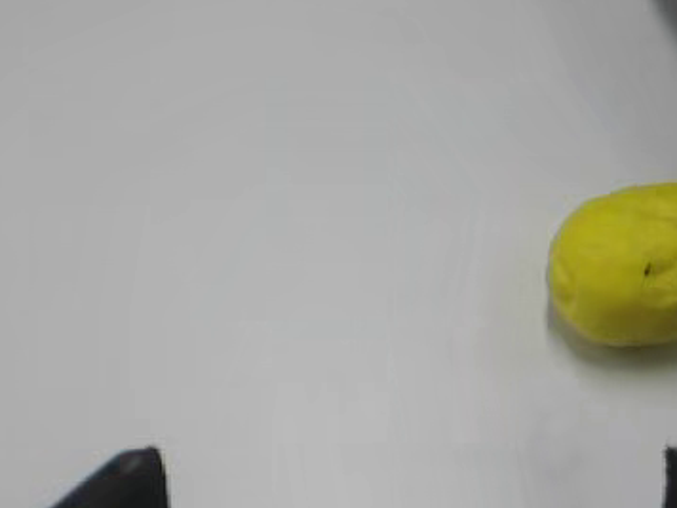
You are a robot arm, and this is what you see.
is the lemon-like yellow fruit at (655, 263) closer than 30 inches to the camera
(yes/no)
yes
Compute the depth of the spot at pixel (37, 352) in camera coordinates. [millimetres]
399 millimetres
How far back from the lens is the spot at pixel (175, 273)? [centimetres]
41 centimetres
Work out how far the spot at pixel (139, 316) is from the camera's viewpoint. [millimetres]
403 millimetres
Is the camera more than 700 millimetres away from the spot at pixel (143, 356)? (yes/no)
no
